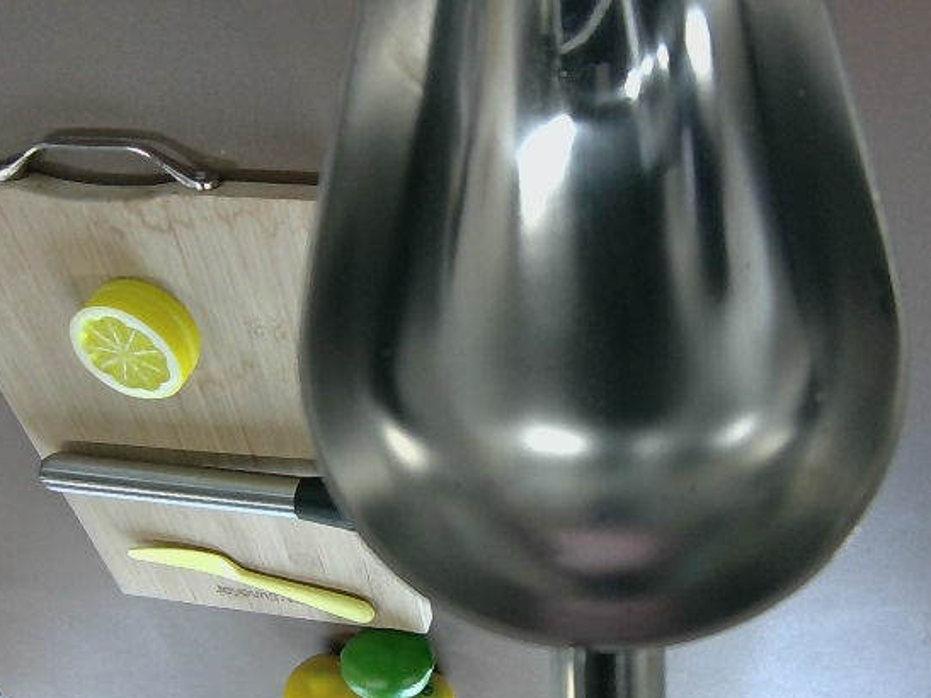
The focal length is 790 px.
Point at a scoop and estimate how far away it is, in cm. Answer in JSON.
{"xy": [599, 353], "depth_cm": 14.2}
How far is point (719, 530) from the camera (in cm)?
14.1
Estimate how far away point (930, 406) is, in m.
0.38
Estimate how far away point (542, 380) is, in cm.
14.1
